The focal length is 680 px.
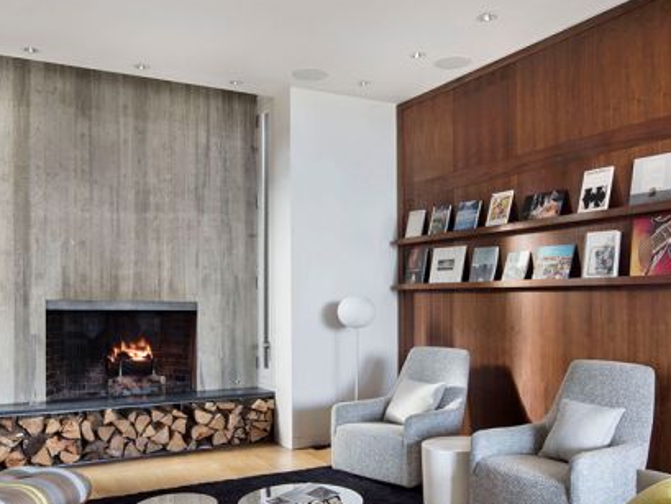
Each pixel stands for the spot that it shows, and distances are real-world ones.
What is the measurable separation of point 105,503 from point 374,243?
309cm

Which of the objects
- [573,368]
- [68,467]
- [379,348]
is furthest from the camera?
[379,348]

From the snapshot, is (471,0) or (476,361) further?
(476,361)

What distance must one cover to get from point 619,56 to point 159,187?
3.78 metres

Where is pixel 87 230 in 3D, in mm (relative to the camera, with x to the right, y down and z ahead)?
(-2031, -164, 5692)

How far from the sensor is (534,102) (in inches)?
190

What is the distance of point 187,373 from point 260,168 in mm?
1969

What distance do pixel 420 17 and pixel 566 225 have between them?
5.40 ft

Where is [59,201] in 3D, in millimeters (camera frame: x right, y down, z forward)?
(-2220, -399, 5617)

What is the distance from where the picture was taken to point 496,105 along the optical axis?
518 centimetres

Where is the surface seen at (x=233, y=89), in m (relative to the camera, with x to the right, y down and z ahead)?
(-0.85, -1.36, 5.90)

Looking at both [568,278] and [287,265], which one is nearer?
[568,278]

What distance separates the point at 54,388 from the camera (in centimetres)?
551

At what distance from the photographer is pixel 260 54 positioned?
5.08 m

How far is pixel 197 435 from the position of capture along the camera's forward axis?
18.1ft

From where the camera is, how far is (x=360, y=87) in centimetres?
582

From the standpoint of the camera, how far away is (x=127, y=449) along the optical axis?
17.3 feet

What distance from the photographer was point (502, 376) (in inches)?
197

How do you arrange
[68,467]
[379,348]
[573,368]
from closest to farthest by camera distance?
[573,368], [68,467], [379,348]

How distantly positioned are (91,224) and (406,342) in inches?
113

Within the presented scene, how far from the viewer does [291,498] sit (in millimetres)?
2759

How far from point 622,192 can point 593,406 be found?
4.44 ft
